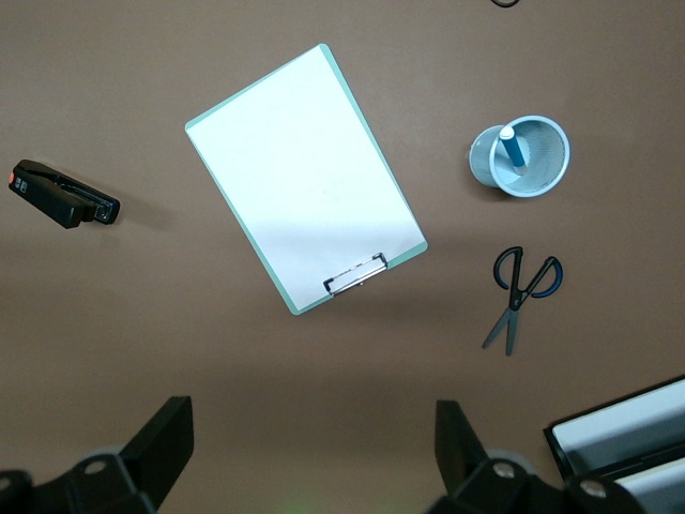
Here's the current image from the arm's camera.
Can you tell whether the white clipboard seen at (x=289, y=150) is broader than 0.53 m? No.
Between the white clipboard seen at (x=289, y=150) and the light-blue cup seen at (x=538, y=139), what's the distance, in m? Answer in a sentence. As the crow flies, the white clipboard seen at (x=289, y=150) to the light-blue cup seen at (x=538, y=139) is 0.320 m.
